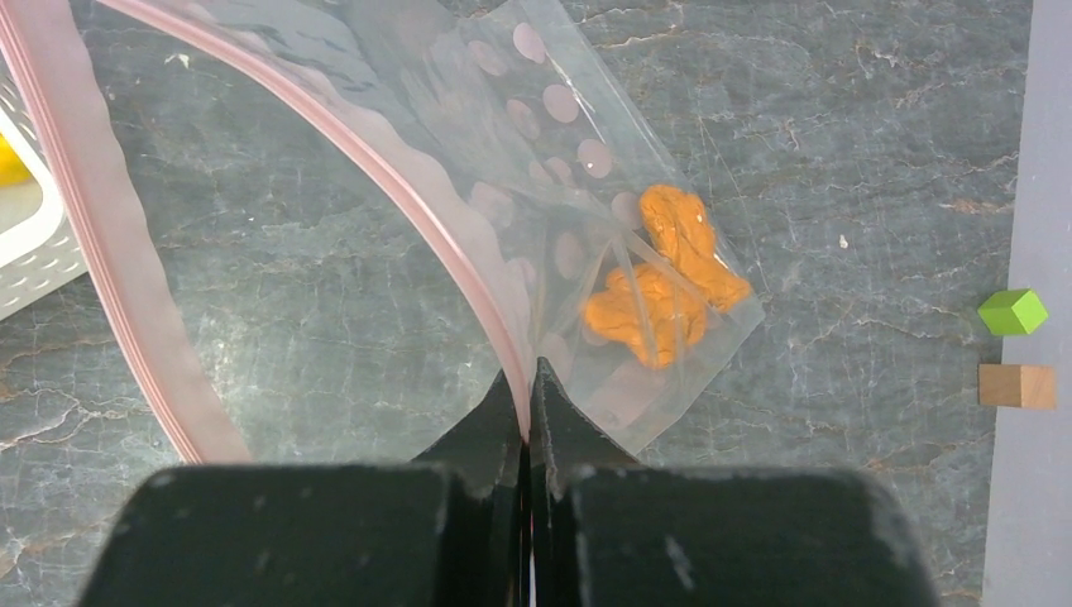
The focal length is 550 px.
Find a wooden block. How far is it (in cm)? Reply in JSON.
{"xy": [1014, 385], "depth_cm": 37.7}
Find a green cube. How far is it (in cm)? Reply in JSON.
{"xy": [1014, 312], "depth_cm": 38.3}
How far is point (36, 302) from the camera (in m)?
0.281
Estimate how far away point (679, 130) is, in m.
0.365
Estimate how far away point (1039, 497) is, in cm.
39.9
